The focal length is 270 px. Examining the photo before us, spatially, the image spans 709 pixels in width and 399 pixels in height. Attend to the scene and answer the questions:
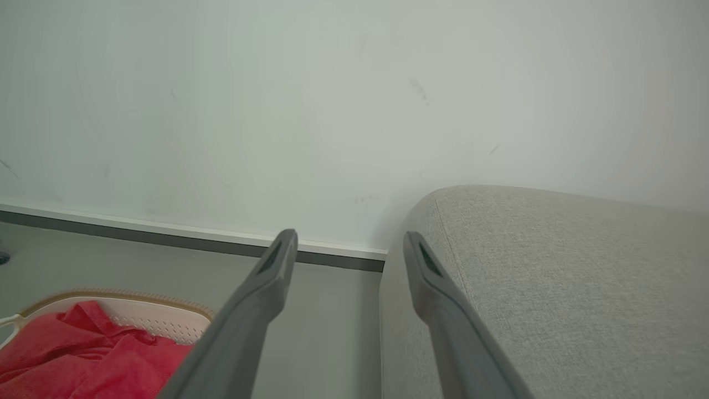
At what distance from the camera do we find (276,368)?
0.48 metres

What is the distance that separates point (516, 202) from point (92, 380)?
569 mm

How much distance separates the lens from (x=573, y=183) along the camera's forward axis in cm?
52.3

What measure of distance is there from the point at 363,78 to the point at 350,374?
0.52m

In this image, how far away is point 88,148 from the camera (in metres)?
0.54

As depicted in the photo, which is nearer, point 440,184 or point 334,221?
point 440,184

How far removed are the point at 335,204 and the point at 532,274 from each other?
0.41m

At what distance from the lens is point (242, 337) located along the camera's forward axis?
0.07 meters

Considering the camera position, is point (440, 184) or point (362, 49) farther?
point (440, 184)

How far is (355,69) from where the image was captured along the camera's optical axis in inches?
17.12

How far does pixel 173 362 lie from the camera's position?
1.232ft

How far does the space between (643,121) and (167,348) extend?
88.2cm

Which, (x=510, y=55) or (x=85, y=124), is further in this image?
(x=85, y=124)

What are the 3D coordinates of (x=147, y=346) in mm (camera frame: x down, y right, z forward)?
(190, -306, 389)

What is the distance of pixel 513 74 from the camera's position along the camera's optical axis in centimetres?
42.2

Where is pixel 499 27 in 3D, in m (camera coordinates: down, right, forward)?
(-0.286, 0.220, 0.387)

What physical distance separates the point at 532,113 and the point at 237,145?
1.769ft

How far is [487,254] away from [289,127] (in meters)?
0.40

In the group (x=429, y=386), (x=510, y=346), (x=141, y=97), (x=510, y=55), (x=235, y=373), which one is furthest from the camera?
(x=141, y=97)

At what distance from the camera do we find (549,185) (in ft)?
1.74

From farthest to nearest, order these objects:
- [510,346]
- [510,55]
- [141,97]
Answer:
1. [141,97]
2. [510,55]
3. [510,346]

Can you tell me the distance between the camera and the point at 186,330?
16.33 inches

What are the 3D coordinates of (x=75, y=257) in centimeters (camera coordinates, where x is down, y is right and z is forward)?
(9.1, -66.1, 61.3)
